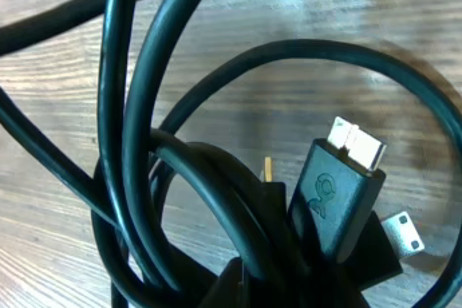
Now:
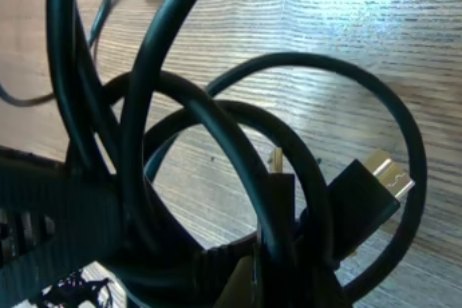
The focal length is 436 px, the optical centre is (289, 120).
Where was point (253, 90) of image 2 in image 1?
hidden
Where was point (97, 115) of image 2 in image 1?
moved
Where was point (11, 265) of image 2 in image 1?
moved
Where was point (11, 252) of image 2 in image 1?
moved
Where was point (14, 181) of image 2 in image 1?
moved
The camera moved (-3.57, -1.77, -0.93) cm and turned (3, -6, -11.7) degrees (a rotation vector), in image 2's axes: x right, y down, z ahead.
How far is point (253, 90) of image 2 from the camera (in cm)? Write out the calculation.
Same point in image 1: hidden, so can't triangulate
Depth by eye: about 21.8 cm
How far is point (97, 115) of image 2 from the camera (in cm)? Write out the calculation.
Same point in image 1: it moved, so can't triangulate
Depth by eye: about 10.1 cm
